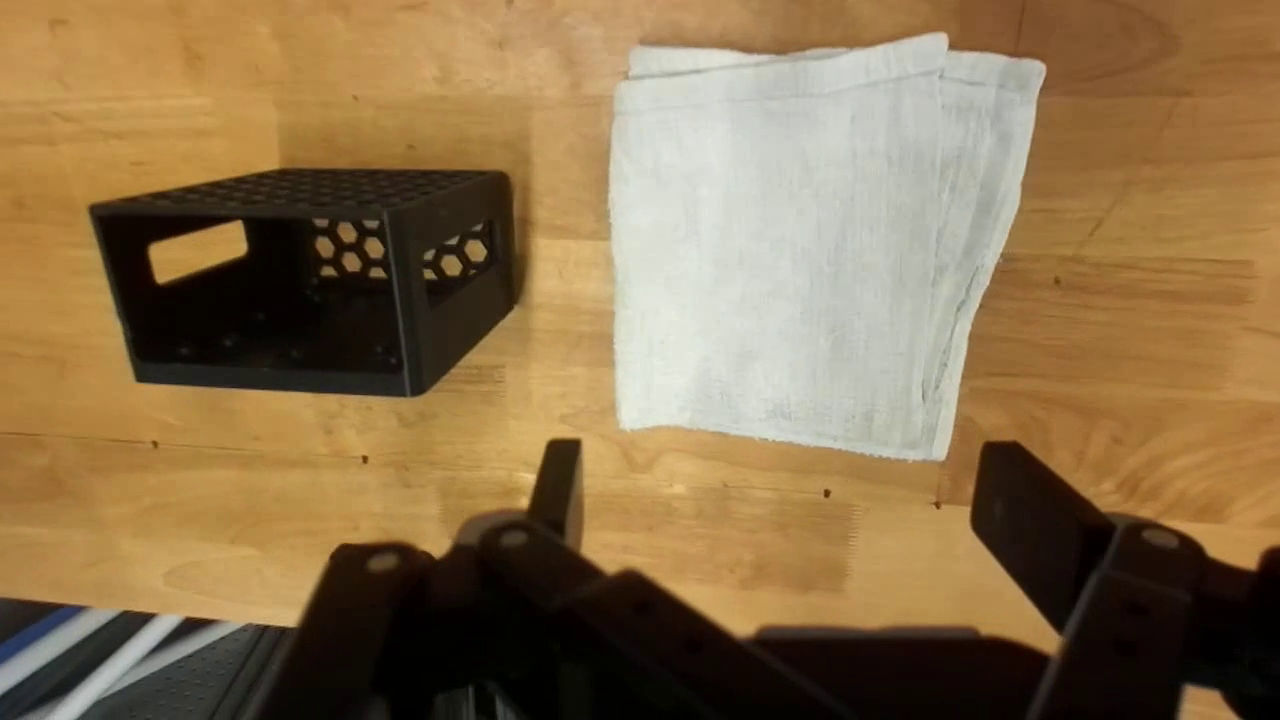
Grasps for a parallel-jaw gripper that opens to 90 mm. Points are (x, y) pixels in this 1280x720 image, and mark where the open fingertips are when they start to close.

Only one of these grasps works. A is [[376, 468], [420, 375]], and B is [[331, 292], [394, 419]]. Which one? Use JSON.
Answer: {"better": "B", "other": "finger_hits_object"}

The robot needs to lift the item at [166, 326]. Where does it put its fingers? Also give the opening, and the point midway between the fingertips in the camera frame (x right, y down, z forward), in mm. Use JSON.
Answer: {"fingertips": [[222, 173], [223, 225]], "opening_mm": 22, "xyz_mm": [-175, -69, 306]}

